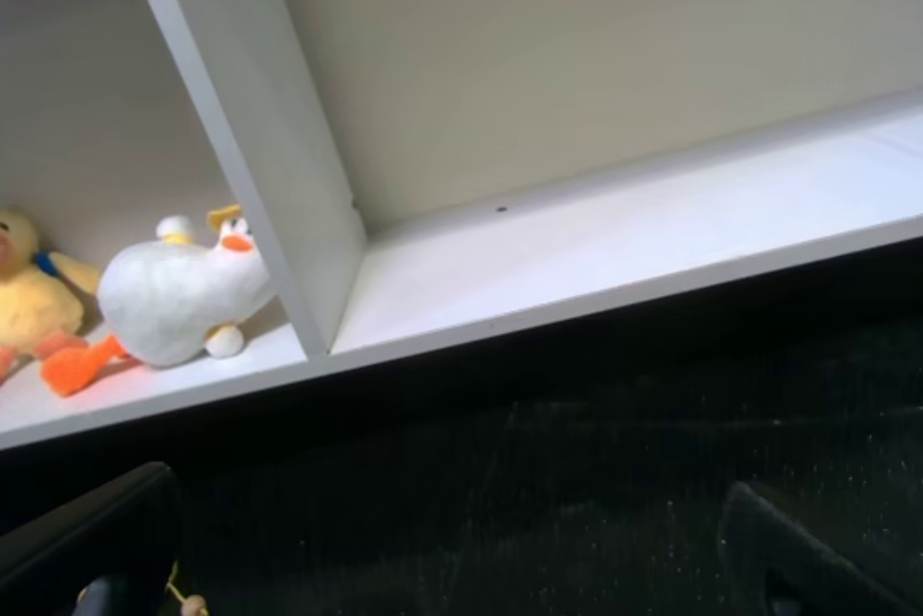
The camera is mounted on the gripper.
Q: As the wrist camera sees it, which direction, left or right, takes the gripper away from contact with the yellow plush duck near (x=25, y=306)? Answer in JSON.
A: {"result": "right"}
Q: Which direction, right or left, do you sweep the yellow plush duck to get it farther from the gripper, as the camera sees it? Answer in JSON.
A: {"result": "left"}
